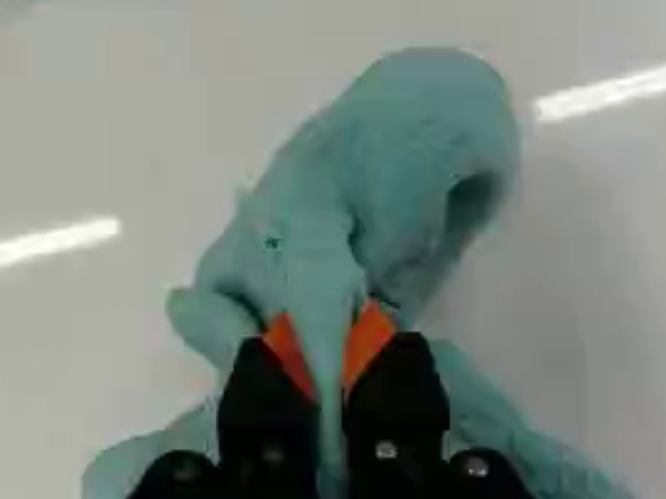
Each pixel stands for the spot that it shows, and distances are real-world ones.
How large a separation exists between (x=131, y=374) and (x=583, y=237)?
0.26m

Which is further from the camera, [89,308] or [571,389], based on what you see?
[89,308]

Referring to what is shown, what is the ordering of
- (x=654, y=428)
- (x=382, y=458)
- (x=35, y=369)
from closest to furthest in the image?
(x=382, y=458) → (x=654, y=428) → (x=35, y=369)

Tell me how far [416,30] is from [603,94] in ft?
0.38

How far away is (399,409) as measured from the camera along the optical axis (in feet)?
0.42

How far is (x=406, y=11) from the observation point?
1.192 feet

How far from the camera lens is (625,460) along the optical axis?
0.29 meters

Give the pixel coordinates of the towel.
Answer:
(406, 158)

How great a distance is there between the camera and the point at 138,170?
0.37m

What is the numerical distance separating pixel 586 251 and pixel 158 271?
0.24m

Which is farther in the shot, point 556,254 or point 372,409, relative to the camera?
point 556,254

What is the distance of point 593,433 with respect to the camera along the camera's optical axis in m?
0.29

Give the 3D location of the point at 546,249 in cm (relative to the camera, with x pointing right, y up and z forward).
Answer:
(11.4, 0.1, 31.5)

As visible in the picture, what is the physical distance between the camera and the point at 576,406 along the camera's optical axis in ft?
0.97

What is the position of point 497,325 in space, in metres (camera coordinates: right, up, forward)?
(0.086, -0.039, 0.310)

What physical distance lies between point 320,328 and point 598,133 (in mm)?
247

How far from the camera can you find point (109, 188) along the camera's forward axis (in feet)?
1.21

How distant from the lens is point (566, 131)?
328mm
